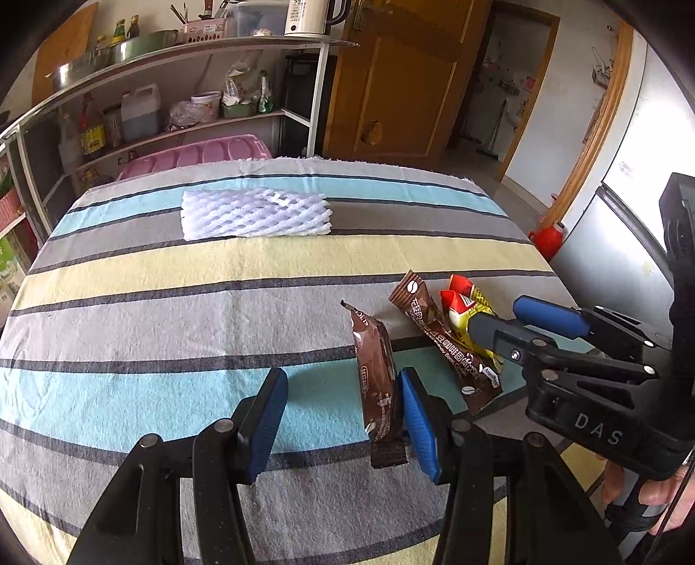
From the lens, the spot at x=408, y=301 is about 15.6 cm away.
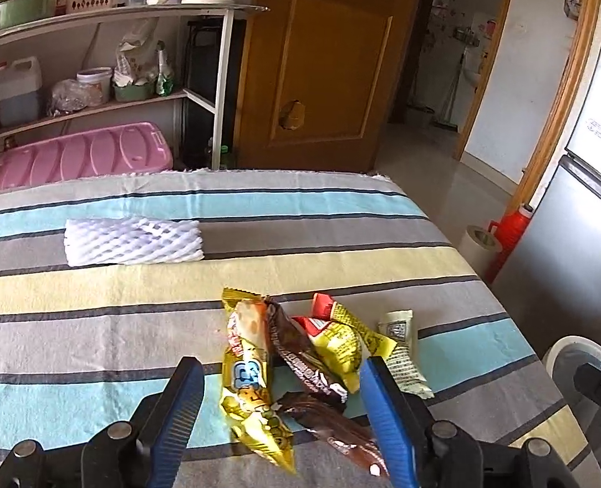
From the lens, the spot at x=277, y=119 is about 121.2 cm away.
